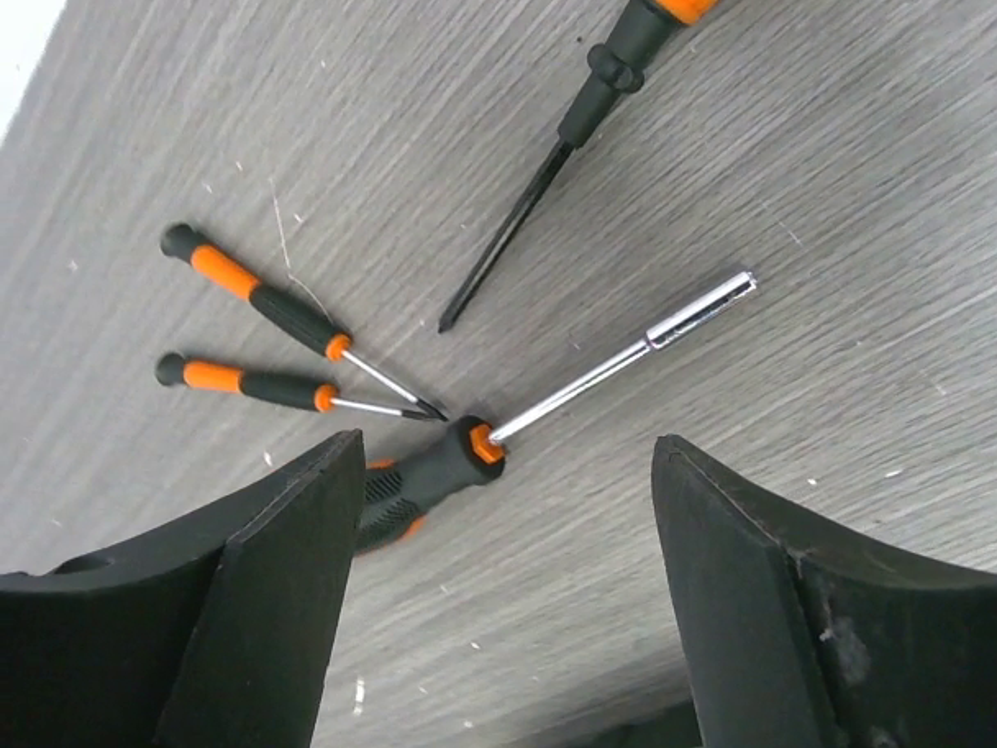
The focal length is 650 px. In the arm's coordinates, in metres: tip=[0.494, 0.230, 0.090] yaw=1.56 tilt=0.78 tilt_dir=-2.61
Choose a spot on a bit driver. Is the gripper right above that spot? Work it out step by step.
Bit driver: pixel (541, 405)
Spot straight below the gripper: (609, 382)
Offset right in the picture ≈ -0.023 m
Offset up in the picture ≈ -0.010 m
Picture right, in the arm's axes = (cos(yaw), sin(yaw)) = (cos(1.56), sin(1.56)) = (0.011, 1.000)
Picture up, in the arm's axes = (-sin(yaw), cos(yaw)) = (-1.000, 0.011)
Move = offset right * picture right + offset up * picture up = -0.023 * (0.011, 1.000) + (-0.010) * (-1.000, 0.011) = (0.010, -0.023) m
Target = tip + move = (0.494, 0.230) + (0.010, -0.023) = (0.504, 0.207) m
Length of the move = sqrt(0.010^2 + (-0.023)^2) = 0.025 m
Lined up (within 0.02 m)? 0.025 >= 0.02, so no
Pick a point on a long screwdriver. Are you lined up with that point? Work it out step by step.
Long screwdriver: pixel (566, 127)
Spot straight below the gripper: (609, 382)
Offset right in the picture ≈ -0.010 m
Offset up in the picture ≈ 0.078 m
Picture right, in the arm's axes = (cos(yaw), sin(yaw)) = (cos(1.56), sin(1.56)) = (0.011, 1.000)
Picture up, in the arm's axes = (-sin(yaw), cos(yaw)) = (-1.000, 0.011)
Move = offset right * picture right + offset up * picture up = -0.010 * (0.011, 1.000) + 0.078 * (-1.000, 0.011) = (-0.078, -0.009) m
Target = tip + move = (0.494, 0.230) + (-0.078, -0.009) = (0.416, 0.221) m
Length of the move = sqrt((-0.078)^2 + (-0.009)^2) = 0.079 m
Lined up (within 0.02 m)? 0.079 >= 0.02, so no
